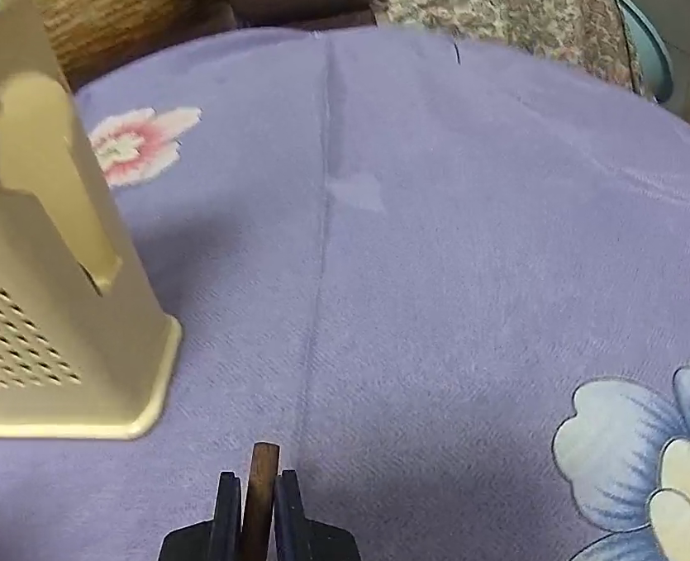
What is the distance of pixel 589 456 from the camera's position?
0.148m

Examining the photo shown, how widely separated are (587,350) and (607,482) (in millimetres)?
53

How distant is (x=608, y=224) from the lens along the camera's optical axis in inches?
8.99

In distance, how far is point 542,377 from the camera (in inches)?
6.80

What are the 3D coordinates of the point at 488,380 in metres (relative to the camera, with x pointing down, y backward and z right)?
(0.034, -0.175, 0.052)

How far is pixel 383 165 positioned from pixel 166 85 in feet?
0.902

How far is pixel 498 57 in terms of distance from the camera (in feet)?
1.259

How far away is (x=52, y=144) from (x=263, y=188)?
161 millimetres

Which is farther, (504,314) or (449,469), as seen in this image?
(504,314)

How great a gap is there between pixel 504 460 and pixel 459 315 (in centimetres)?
6.4

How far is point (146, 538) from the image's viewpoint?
14.3 cm

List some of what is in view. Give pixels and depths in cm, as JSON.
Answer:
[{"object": "lilac tablecloth", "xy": [462, 253], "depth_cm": 22.4}]

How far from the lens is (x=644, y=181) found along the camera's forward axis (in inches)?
9.88

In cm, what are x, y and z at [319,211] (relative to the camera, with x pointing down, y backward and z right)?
(-3.6, -25.9, -1.2)

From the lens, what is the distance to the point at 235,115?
1.184 feet

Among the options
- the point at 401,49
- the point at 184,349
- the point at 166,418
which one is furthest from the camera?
the point at 401,49

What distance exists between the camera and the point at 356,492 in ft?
0.494

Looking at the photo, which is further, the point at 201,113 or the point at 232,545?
the point at 201,113
